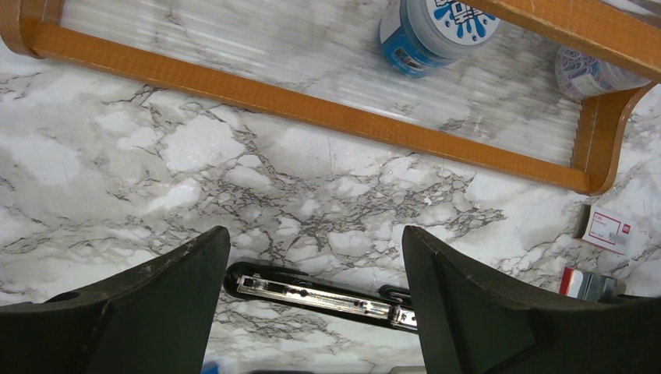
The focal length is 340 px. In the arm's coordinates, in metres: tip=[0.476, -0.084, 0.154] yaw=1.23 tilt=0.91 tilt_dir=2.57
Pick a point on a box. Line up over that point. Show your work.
Box: pixel (604, 229)
Spot straight below the gripper: (278, 214)
Gap right in the picture ≈ 0.352 m
Gap up in the picture ≈ -0.025 m
Picture right, in the arm's axes = (cos(yaw), sin(yaw)) = (cos(1.23), sin(1.23)) = (0.334, 0.942)
Picture up, in the arm's axes = (-sin(yaw), cos(yaw)) = (-0.942, 0.334)
Move = gap right × picture right + gap up × picture up = 0.352 × (0.334, 0.942) + (-0.025) × (-0.942, 0.334) = (0.141, 0.323) m
Target = tip + move = (0.476, -0.084) + (0.141, 0.323) = (0.617, 0.239) m
Length of the move = √(0.141² + 0.323²) = 0.352 m
Lined up already (within 0.02 m)? 0.352 ≥ 0.02, so no
